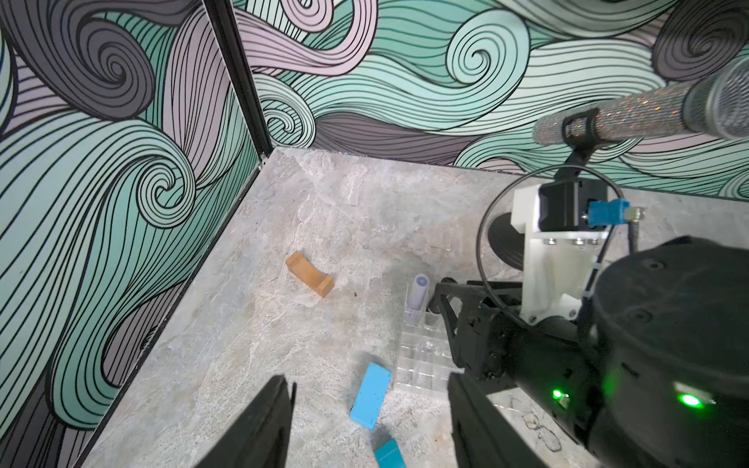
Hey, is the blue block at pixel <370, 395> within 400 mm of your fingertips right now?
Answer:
Yep
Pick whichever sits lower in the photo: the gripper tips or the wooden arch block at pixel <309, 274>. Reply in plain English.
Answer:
In the photo, the gripper tips appear lower than the wooden arch block at pixel <309, 274>.
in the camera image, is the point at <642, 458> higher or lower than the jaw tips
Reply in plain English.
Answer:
In the camera image, the point at <642, 458> appears lower than the jaw tips.
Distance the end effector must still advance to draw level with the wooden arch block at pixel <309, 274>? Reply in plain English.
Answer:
Projected onto the approach axis, the distance from the fingertips to the wooden arch block at pixel <309, 274> comes to 268 mm.
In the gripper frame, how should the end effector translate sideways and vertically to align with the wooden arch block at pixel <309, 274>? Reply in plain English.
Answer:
In the tool frame, pointing the fingers straight at the wooden arch block at pixel <309, 274> calls for a shift of 90 mm left and 136 mm down.
